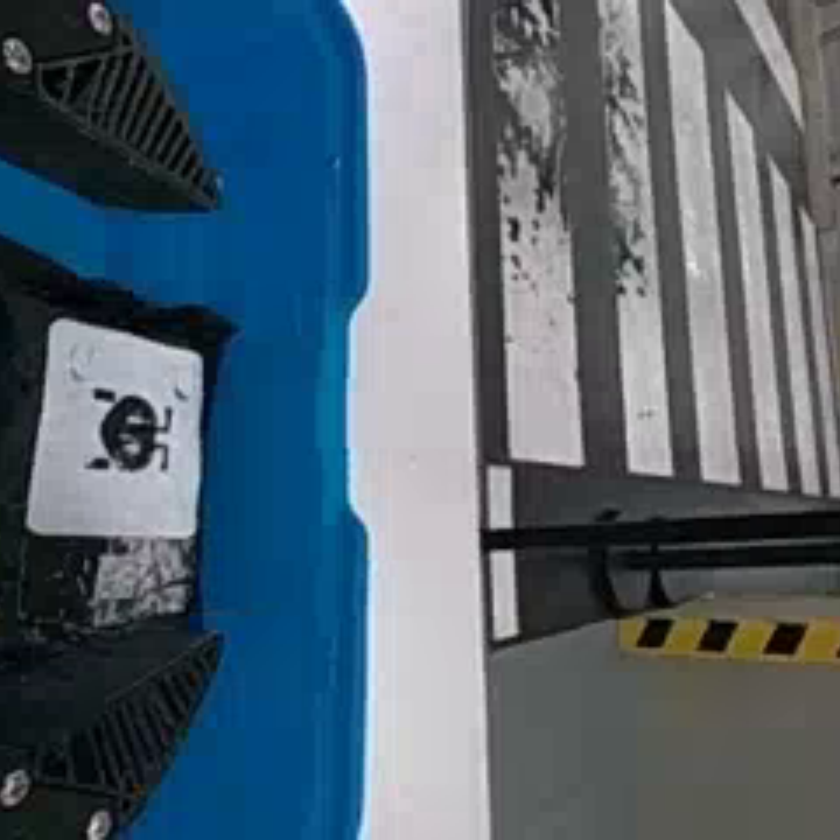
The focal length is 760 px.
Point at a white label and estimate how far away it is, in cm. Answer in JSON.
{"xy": [113, 477], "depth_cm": 24.8}
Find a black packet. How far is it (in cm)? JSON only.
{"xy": [92, 362], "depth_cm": 24.3}
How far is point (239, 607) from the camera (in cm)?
27.2
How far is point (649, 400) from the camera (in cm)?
277.9
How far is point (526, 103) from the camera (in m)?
2.252
